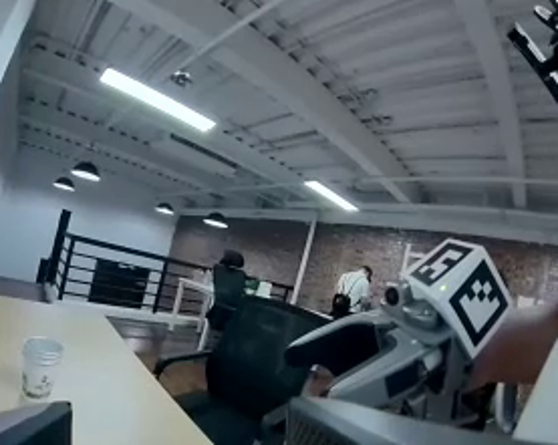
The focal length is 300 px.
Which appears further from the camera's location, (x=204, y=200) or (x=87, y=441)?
(x=204, y=200)

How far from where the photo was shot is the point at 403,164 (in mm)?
3919

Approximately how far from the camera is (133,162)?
176.56 inches

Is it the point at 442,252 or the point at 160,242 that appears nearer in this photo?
the point at 442,252

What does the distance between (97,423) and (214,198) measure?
4.806 metres

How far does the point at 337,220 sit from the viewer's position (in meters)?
5.015

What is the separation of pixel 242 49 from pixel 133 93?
3.224 ft

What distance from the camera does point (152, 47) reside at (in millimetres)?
2496

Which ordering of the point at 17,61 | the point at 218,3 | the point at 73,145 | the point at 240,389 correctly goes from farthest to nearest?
the point at 73,145 > the point at 17,61 > the point at 218,3 > the point at 240,389

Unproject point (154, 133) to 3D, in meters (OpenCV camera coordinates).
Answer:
(-1.791, -1.374, 4.216)

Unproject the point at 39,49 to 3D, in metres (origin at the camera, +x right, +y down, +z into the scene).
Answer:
(-2.459, -2.048, 2.428)

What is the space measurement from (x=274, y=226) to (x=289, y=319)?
3.926 meters

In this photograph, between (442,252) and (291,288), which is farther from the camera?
(291,288)

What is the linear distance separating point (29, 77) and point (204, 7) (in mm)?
2853

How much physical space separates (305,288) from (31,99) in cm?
528.4

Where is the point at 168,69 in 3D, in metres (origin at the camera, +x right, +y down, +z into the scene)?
(-1.033, -1.600, 2.814)

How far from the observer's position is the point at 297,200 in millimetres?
5262

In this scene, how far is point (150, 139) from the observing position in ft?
14.447

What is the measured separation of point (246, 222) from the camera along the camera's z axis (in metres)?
5.259

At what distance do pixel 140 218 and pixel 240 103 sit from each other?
2455mm

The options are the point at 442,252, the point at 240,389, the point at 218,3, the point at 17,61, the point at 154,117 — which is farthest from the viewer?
the point at 154,117

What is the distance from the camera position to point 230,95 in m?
3.206

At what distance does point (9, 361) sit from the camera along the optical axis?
434 mm
